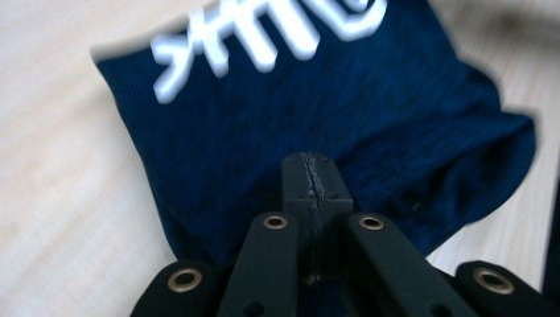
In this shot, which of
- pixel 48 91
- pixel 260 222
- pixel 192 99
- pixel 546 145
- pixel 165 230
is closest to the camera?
pixel 260 222

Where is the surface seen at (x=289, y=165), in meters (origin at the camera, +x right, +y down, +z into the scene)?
(0.003, 0.002, 0.101)

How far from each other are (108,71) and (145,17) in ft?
0.264

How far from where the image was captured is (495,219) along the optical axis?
0.546ft

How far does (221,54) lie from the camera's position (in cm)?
16.3

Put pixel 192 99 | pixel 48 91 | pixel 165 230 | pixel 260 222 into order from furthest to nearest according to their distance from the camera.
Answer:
pixel 48 91
pixel 192 99
pixel 165 230
pixel 260 222

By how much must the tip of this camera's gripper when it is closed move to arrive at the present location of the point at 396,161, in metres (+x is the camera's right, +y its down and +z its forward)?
(0.042, -0.006, 0.013)

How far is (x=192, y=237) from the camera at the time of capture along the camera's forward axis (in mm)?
120

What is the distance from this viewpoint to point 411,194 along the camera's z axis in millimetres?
125

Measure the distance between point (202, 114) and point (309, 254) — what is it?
0.095 meters

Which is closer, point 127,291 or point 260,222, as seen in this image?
point 260,222

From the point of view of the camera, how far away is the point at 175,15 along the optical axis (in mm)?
207

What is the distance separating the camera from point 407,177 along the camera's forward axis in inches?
4.70

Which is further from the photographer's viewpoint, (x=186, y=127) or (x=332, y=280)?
(x=186, y=127)

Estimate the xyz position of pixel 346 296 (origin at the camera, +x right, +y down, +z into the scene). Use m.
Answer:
(0.017, 0.036, 0.075)

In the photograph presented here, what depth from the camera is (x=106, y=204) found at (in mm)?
146

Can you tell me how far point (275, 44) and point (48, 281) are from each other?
165 mm

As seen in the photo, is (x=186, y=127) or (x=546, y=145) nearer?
(x=186, y=127)

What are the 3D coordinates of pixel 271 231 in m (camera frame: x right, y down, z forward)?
(-0.002, 0.017, 0.069)

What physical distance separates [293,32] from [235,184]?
100 mm

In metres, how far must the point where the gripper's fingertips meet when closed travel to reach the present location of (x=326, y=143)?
0.038

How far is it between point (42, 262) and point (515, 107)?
0.302 meters

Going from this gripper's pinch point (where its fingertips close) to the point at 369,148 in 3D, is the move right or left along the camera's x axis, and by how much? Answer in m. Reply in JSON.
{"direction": "right", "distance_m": 0.034}

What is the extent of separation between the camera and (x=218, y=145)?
0.457 ft

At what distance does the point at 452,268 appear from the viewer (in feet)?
0.493

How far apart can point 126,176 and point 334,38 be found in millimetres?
142

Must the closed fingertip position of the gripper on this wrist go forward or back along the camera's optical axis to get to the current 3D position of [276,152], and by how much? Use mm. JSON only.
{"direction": "forward", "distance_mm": 27}
